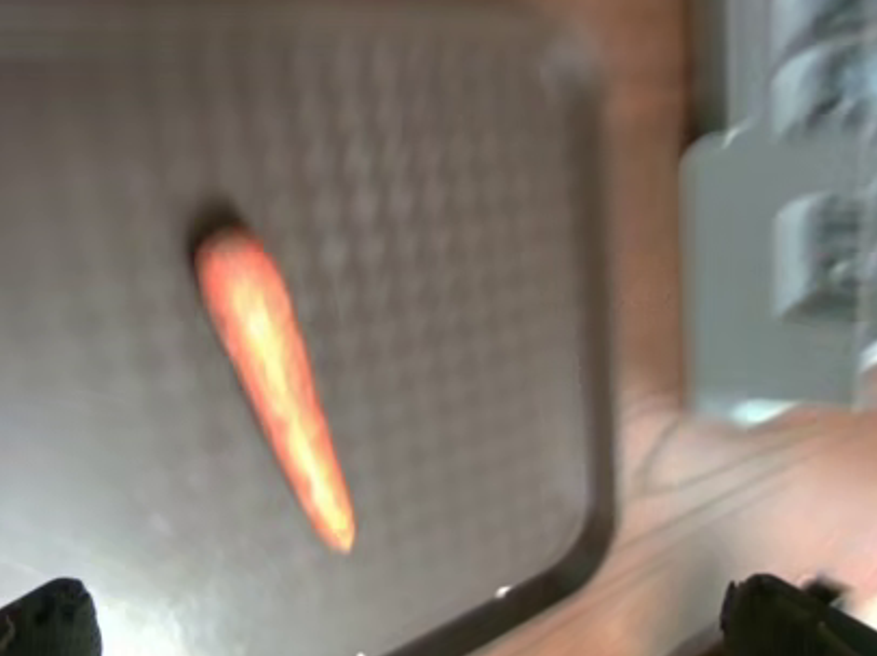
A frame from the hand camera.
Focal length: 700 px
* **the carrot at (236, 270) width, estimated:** 24 millimetres
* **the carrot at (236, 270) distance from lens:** 236 millimetres
